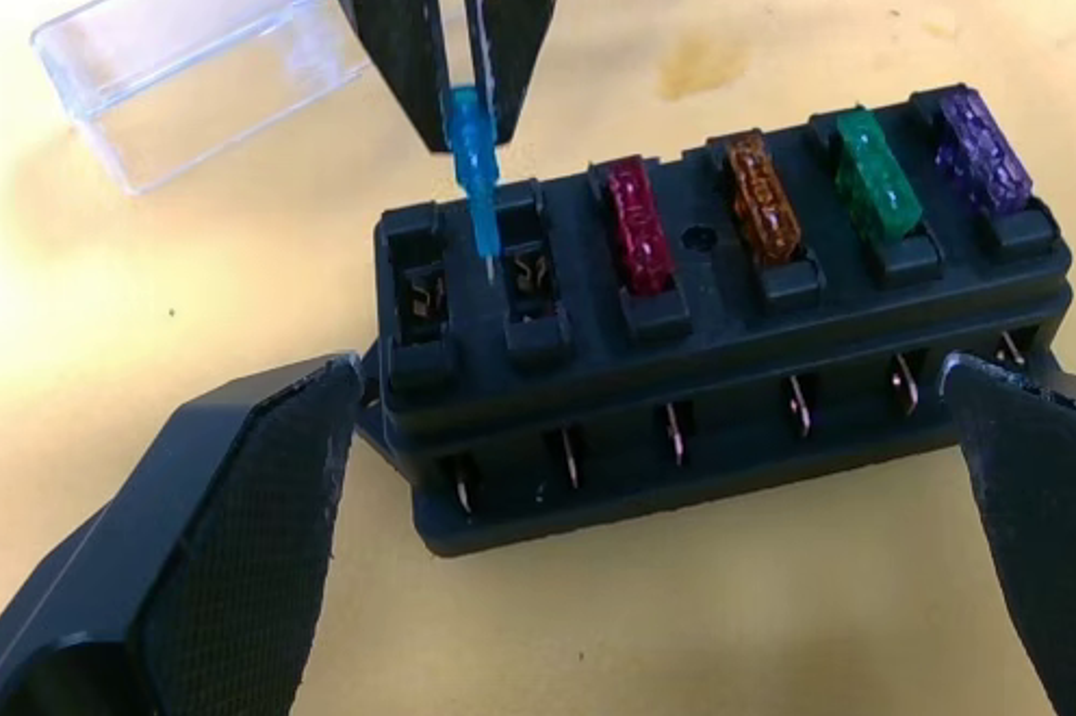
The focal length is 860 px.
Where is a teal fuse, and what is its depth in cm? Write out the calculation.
Pixel: (471, 155)
Opposite edges: (466, 84), (484, 264)
Span in the image = √((484 − 466)² + (264 − 84)²) = 181 px
True span ≈ 2.7 cm
Distance = focal length × true span / span in the image = 860 × 2.7 / 181 = 12.8 cm
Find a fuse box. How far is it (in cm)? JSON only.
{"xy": [721, 330], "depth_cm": 11.7}
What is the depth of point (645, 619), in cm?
12.1
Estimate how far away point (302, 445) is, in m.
0.082
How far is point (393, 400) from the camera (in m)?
0.115
